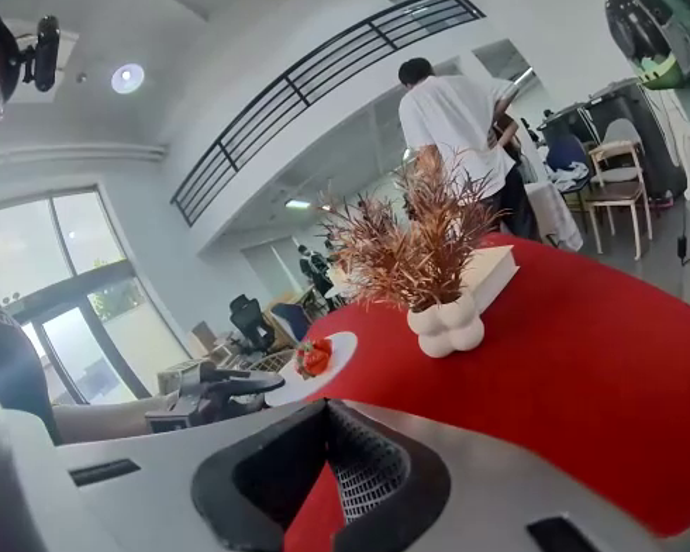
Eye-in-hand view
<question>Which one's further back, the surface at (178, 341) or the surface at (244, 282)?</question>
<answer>the surface at (244, 282)</answer>
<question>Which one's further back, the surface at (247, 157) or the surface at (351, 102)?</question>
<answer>the surface at (247, 157)</answer>
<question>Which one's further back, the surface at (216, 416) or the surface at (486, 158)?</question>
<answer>the surface at (486, 158)</answer>
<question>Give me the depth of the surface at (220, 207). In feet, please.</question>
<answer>10.7ft</answer>
